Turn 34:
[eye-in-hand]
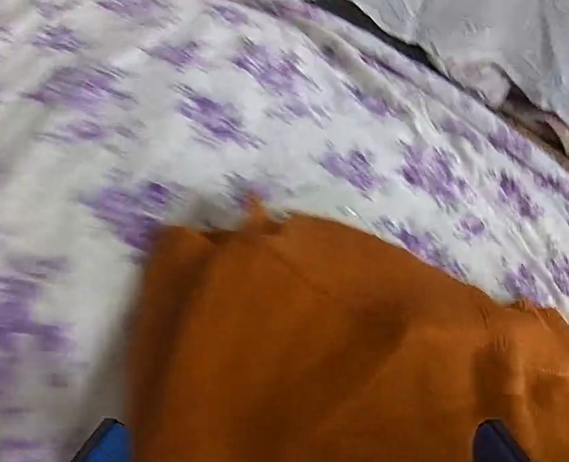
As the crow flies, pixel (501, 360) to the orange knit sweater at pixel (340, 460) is 11 cm.
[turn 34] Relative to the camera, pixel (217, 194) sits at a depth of 23 cm.
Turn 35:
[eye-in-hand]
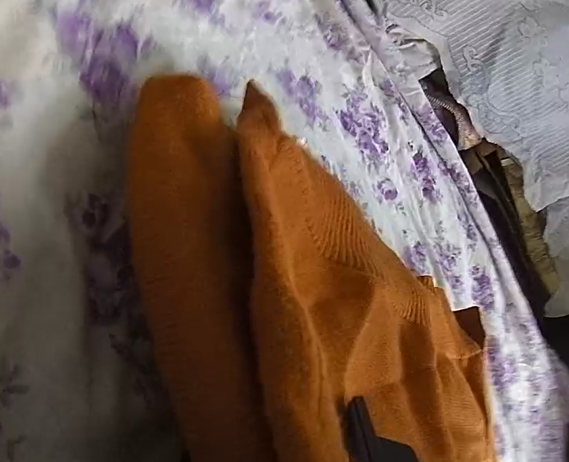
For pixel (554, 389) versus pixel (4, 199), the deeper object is pixel (554, 389).
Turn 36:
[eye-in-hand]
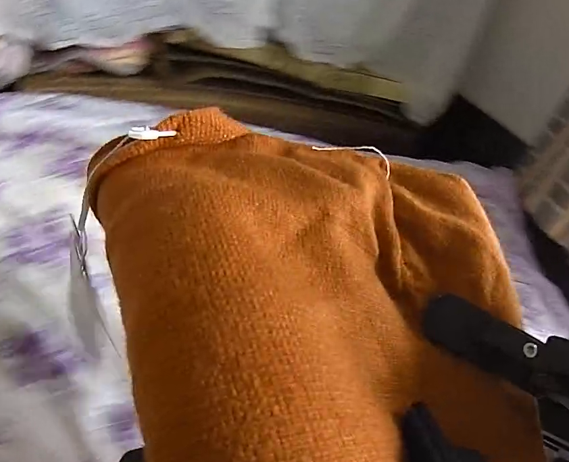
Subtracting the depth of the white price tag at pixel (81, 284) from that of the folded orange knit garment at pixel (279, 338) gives -18 cm.
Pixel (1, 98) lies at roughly 35 cm from the camera.
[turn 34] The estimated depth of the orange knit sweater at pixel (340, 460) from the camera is 13 cm.
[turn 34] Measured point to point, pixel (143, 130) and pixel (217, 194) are 6 cm apart.
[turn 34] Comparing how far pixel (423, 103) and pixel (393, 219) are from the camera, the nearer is pixel (393, 219).
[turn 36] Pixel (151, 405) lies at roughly 8 cm from the camera.
